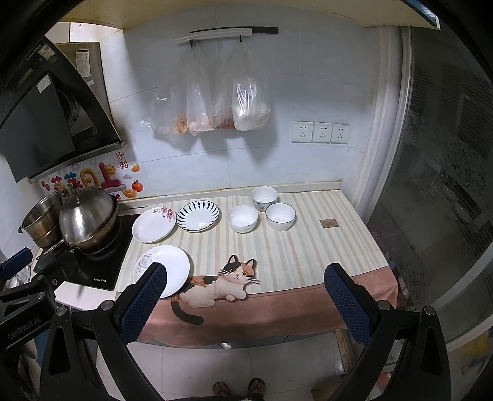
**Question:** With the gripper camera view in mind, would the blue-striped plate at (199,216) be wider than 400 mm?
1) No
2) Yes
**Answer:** 1)

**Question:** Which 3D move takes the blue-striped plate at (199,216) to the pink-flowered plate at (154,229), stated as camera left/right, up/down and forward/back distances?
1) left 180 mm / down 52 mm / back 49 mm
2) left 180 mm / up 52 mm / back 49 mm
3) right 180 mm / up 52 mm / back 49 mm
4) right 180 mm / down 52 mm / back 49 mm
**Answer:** 1)

